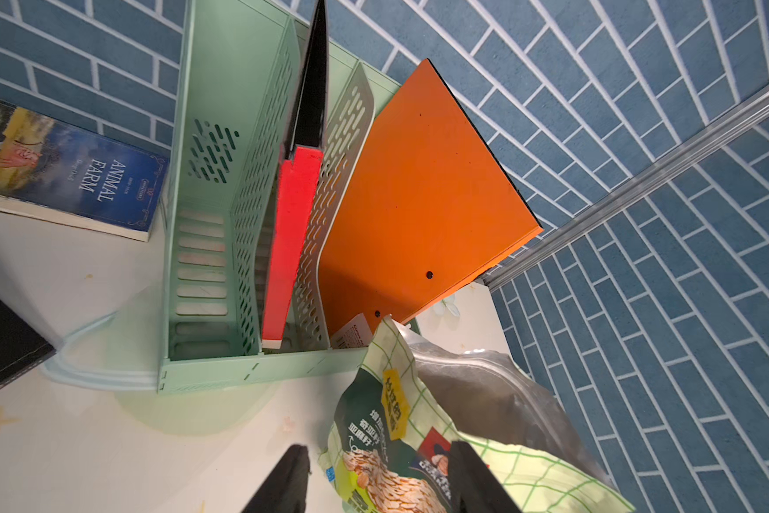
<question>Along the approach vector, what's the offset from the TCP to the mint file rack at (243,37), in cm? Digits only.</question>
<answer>32</answer>
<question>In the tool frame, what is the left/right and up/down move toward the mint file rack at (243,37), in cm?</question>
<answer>14 left / 16 up</answer>
